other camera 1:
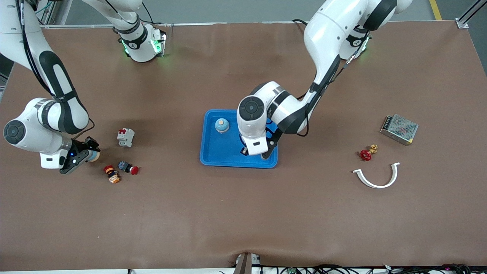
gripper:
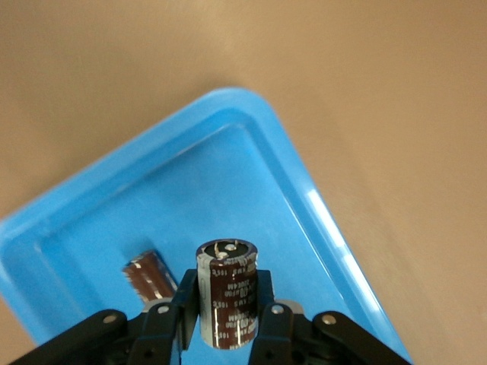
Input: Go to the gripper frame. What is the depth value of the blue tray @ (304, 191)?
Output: 21.4 centimetres.
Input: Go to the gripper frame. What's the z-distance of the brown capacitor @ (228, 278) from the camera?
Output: 13.1 centimetres.
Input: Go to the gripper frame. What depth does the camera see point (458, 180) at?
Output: 24.1 centimetres.
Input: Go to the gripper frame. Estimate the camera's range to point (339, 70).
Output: 23.2 centimetres.
